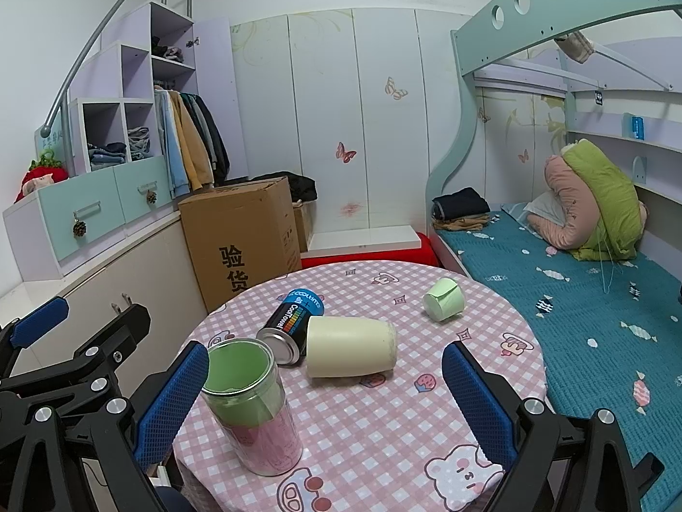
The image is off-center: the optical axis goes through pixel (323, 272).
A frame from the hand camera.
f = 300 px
Query: Output the position of the cream cylindrical cup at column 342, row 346 relative to the camera: x, y, z in meters, axes x right, y up, z forward.
Result: (0.020, -0.099, 0.331)
